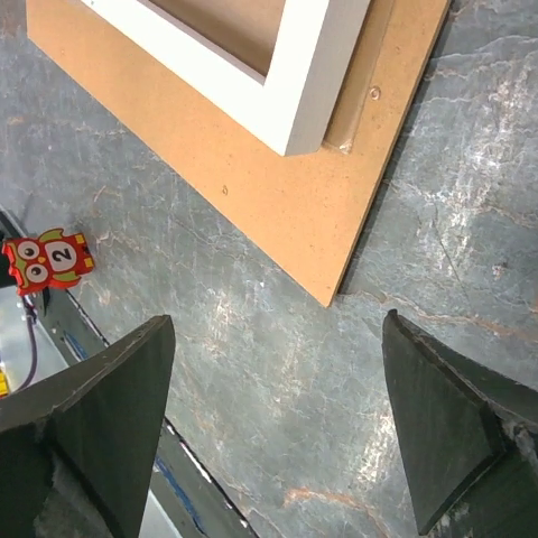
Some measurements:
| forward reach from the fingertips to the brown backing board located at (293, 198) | 8.8 centimetres |
